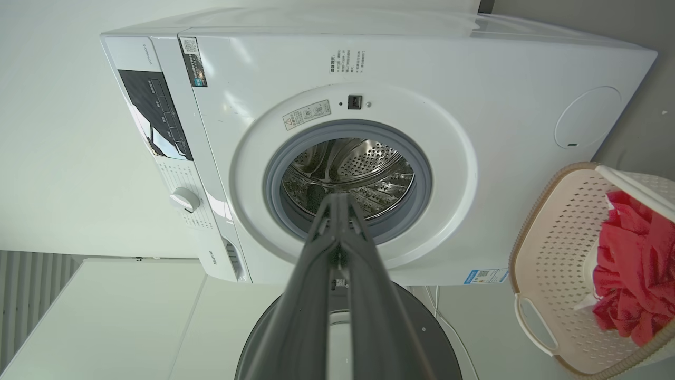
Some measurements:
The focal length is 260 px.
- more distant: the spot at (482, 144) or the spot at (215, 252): the spot at (215, 252)
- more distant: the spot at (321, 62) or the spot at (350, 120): the spot at (350, 120)
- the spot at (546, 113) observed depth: 411 mm
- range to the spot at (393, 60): 359 mm
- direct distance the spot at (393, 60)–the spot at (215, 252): 564 mm
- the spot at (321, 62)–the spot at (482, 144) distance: 301 mm
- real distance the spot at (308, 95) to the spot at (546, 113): 384 mm
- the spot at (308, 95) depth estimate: 404 mm
